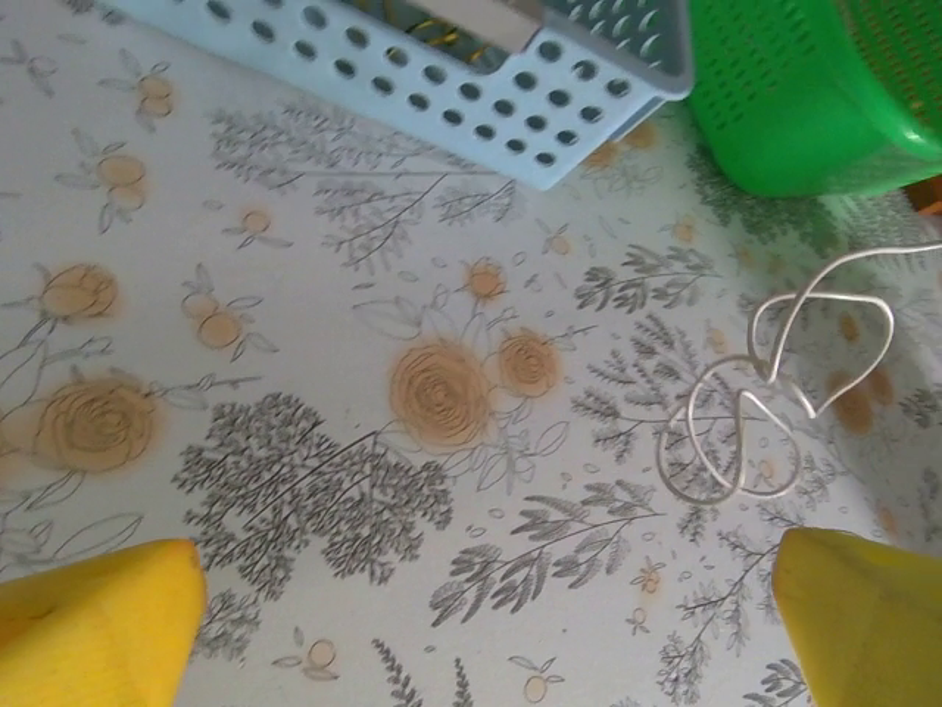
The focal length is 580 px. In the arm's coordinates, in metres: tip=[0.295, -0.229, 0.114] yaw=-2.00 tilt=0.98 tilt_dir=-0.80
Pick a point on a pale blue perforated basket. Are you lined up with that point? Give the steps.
Pale blue perforated basket: at (607, 62)
Going straight down, the gripper lands at: (334, 589)
Gap right in the image ≈ 0.051 m
Gap up in the image ≈ 0.155 m
Image right, in the arm's axes = (cos(yaw), sin(yaw)) = (cos(-2.00), sin(-2.00)) = (-0.416, -0.909)
Image up, in the arm's axes = (-sin(yaw), cos(yaw)) = (0.909, -0.416)
Move = gap right * image right + gap up * image up = 0.051 * (-0.416, -0.909) + 0.155 * (0.909, -0.416) = (0.120, -0.111) m
Target = tip + move = (0.295, -0.229) + (0.120, -0.111) = (0.415, -0.340) m
Length of the move = sqrt(0.120^2 + (-0.111)^2) = 0.163 m
Lined up (within 0.02 m)? 0.163 >= 0.02, so no
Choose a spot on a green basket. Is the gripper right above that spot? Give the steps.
Green basket: at (816, 99)
Going straight down, the gripper lands at: (334, 589)
Gap right in the image ≈ 0.190 m
Gap up in the image ≈ 0.215 m
Image right, in the arm's axes = (cos(yaw), sin(yaw)) = (cos(-2.00), sin(-2.00)) = (-0.416, -0.909)
Image up, in the arm's axes = (-sin(yaw), cos(yaw)) = (0.909, -0.416)
Move = gap right * image right + gap up * image up = 0.190 * (-0.416, -0.909) + 0.215 * (0.909, -0.416) = (0.116, -0.262) m
Target = tip + move = (0.295, -0.229) + (0.116, -0.262) = (0.411, -0.491) m
Length of the move = sqrt(0.116^2 + (-0.262)^2) = 0.287 m
Lined up (within 0.02 m)? 0.287 >= 0.02, so no
